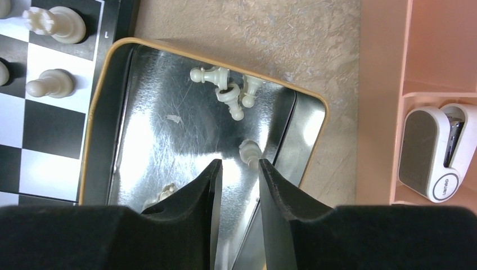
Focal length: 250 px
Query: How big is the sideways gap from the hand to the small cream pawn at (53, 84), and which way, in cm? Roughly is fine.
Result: left by 10cm
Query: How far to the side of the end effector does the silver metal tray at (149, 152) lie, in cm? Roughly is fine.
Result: left by 6cm
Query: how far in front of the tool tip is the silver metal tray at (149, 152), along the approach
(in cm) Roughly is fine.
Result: 2cm
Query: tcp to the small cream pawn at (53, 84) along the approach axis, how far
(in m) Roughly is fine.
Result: 0.02m
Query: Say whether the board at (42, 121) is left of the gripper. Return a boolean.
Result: true
